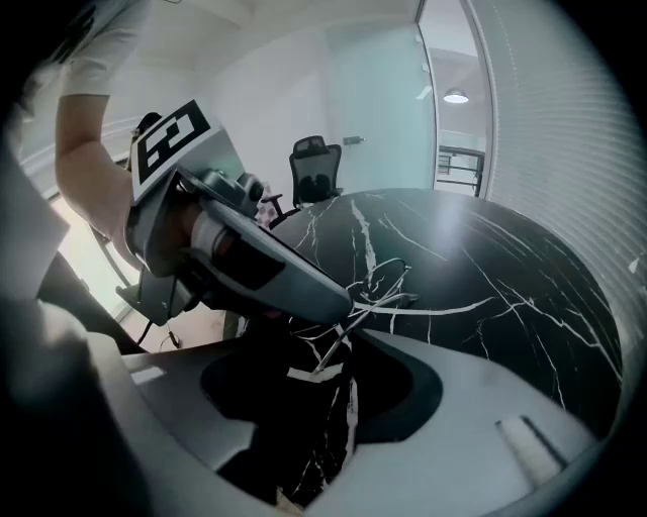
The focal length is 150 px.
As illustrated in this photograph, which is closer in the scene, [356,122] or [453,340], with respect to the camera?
[453,340]

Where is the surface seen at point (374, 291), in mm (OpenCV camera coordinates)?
(59, 42, 168)

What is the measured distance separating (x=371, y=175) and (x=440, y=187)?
98.0 cm

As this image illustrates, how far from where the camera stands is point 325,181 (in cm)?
134.6

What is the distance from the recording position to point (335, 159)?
48.65 inches

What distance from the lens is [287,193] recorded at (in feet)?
6.035

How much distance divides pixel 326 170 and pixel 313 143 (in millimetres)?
269

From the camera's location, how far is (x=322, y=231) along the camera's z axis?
1.029 feet

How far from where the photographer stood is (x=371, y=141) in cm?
127.6

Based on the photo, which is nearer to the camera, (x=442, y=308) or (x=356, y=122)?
(x=442, y=308)

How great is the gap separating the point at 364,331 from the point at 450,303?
13.3 centimetres

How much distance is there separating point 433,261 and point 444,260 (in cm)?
1.9

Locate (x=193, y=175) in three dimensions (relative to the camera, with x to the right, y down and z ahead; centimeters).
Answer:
(-8.7, -5.4, 7.6)

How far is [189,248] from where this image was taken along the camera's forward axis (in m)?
0.093

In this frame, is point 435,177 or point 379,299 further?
point 435,177

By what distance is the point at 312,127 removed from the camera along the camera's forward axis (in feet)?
4.361

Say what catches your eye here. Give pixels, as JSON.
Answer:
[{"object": "black marble table", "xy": [486, 263]}, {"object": "glasses", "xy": [389, 275]}]

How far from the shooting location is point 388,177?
1.427 meters
